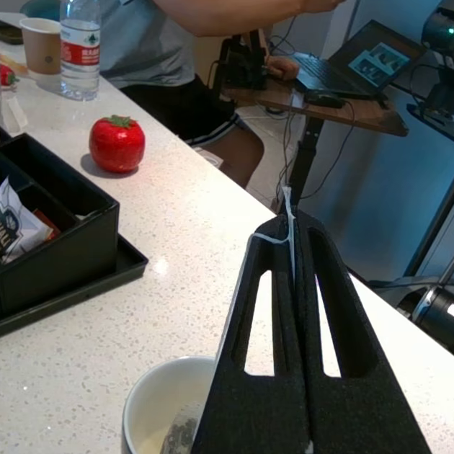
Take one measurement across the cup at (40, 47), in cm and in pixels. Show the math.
Physical size ≈ 9.2 cm
Edges: (40, 18), (40, 73)
Size in the image = 73 - 18 = 55 px
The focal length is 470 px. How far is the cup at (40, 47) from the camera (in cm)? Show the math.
Distance from the camera = focal length × physical size / size in the image = 470 × 9.2 / 55 = 78.6 cm
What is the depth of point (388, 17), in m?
1.47
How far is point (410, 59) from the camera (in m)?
1.31
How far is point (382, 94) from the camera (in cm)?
137.9
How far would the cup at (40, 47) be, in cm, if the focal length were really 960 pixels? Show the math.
Distance from the camera = focal length × physical size / size in the image = 960 × 9.2 / 55 = 160.6 cm
